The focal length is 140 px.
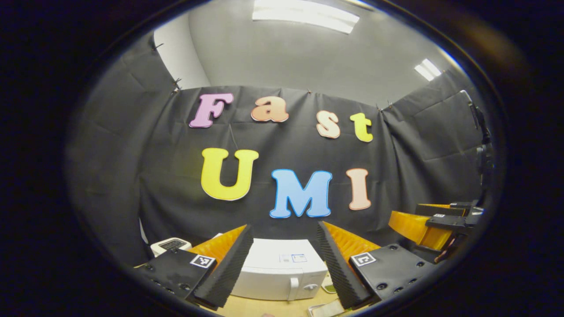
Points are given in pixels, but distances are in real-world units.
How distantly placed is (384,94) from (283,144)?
2.338 metres

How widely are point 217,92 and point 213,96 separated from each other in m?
0.060

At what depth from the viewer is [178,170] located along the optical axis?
0.681m

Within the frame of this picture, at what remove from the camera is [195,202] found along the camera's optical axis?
64.8cm

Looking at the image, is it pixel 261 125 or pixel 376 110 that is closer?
pixel 261 125

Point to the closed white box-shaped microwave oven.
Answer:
[278, 275]

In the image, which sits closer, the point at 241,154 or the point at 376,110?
the point at 241,154

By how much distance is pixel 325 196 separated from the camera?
2.563ft

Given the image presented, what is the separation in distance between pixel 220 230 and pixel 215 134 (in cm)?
65.0

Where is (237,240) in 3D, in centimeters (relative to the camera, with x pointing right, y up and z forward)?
(-4.2, -8.5, 10.9)

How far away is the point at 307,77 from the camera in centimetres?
182.4

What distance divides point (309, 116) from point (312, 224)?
0.796m

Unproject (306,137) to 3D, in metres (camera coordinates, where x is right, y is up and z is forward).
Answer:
(0.157, 0.174, 0.870)

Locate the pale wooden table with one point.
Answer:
(264, 306)

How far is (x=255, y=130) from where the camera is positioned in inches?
33.18

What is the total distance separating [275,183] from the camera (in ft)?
2.547

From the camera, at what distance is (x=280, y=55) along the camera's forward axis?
1482 millimetres

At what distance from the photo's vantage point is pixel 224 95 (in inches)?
34.67

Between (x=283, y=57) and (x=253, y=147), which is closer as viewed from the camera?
(x=253, y=147)
